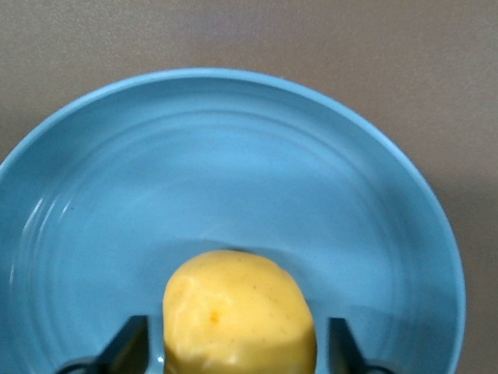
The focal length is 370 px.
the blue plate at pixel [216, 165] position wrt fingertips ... Left by 0.9 centimeters, up by 7.3 centimeters, back by 0.4 centimeters
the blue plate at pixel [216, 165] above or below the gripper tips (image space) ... Above
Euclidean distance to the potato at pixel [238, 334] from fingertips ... 3.9 centimeters
